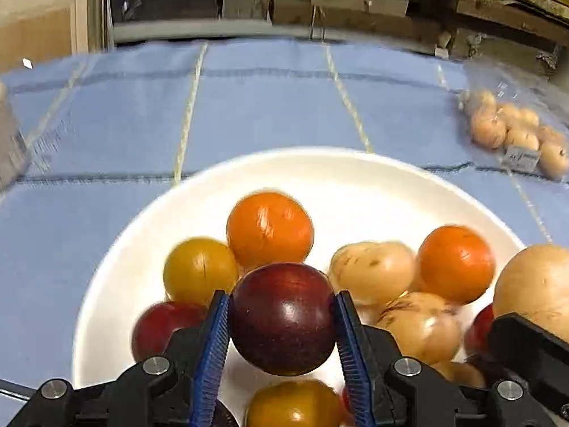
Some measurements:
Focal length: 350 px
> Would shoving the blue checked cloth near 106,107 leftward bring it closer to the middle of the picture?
no
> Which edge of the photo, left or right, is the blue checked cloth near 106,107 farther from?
right
